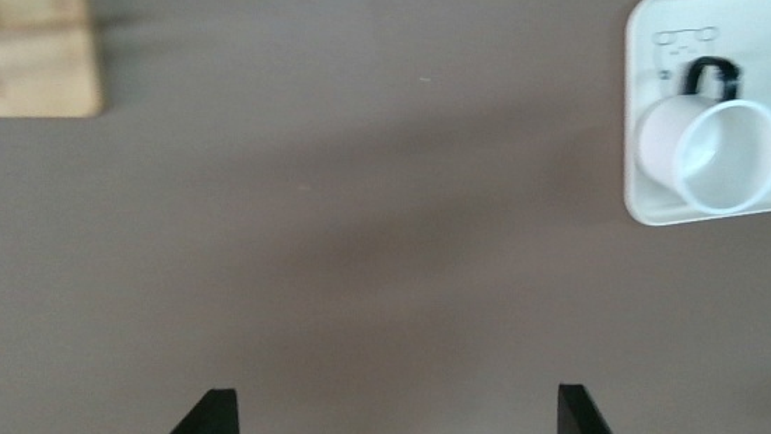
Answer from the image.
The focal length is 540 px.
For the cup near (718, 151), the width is 0.113 metres.
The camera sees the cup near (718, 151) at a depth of 0.523 metres.
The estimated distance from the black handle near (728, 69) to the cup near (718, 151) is 0.085 metres.
